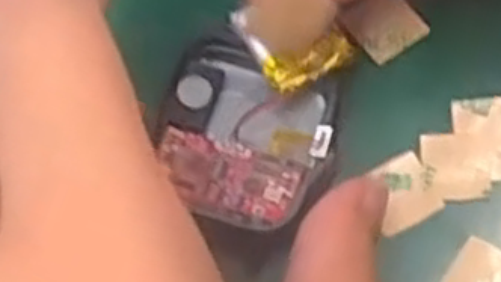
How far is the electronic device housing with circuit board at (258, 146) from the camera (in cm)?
21.8
